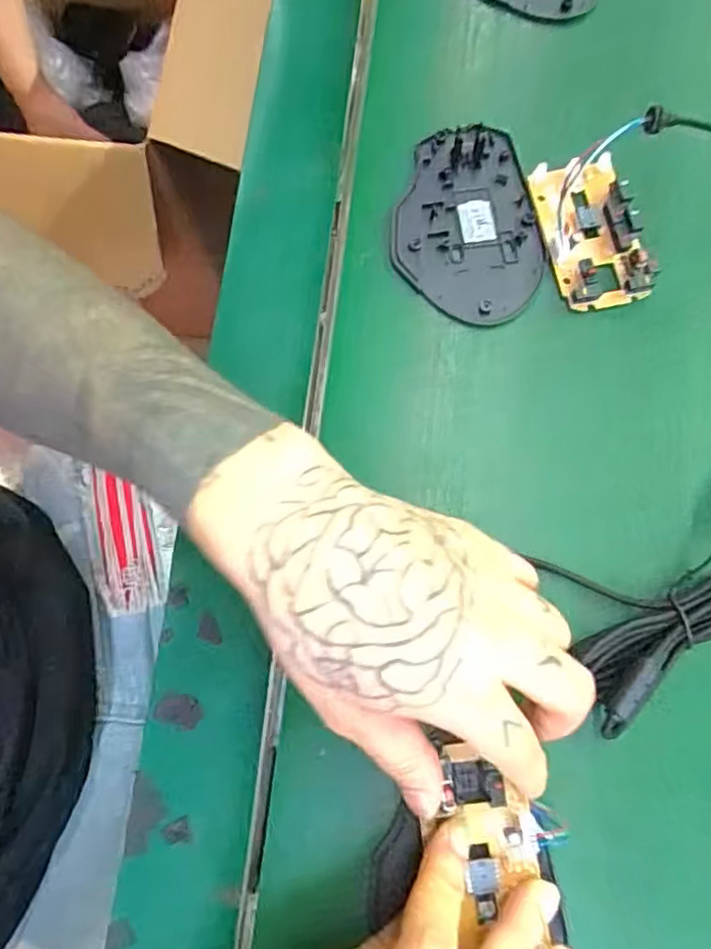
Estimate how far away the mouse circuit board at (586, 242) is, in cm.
31.3
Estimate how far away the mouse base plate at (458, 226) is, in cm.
32.0
